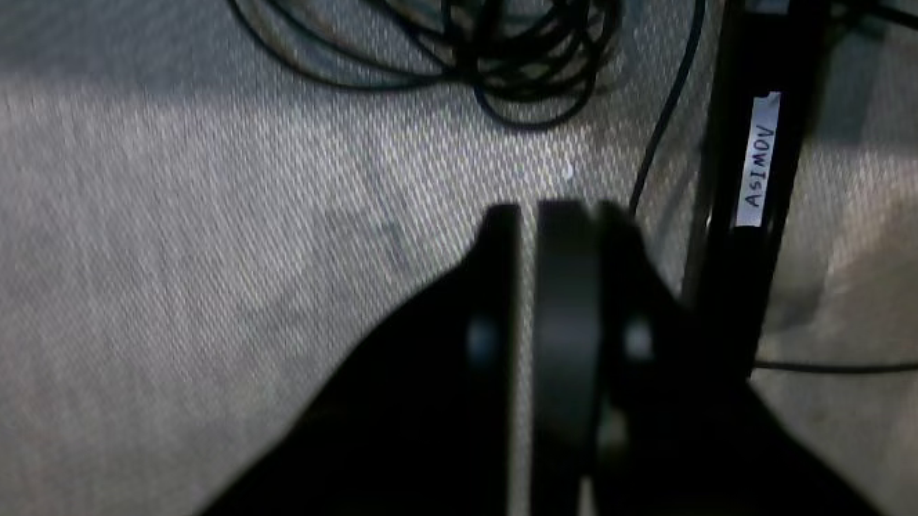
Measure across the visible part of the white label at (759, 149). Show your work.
True span: about 10.7 cm
Opposite edges: (747, 226), (768, 95)
Apparent span = sqrt((768 - 747)^2 + (226 - 95)^2) = 133 px
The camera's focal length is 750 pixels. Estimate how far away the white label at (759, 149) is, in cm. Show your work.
Depth = focal length * true span / apparent span = 750 * 10.7 / 133 = 60.3 cm
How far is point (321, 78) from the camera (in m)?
0.661
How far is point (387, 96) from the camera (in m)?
0.669
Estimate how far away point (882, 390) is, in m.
0.802
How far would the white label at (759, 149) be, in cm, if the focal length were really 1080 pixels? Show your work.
Depth = focal length * true span / apparent span = 1080 * 10.7 / 133 = 86.9 cm
